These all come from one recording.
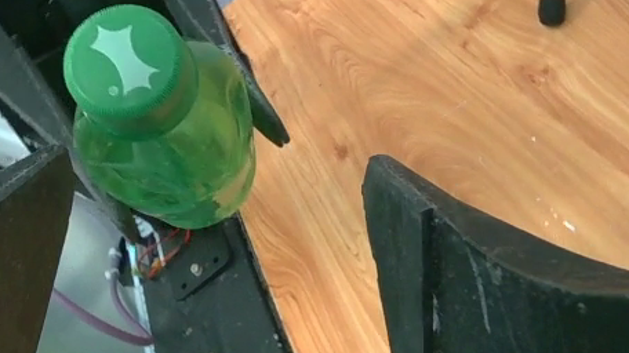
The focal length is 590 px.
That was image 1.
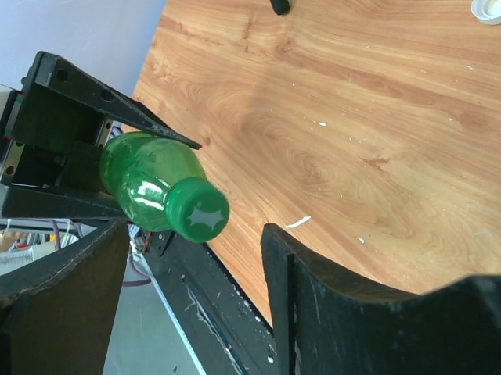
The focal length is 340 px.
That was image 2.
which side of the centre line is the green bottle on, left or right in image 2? left
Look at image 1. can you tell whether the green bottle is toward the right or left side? left
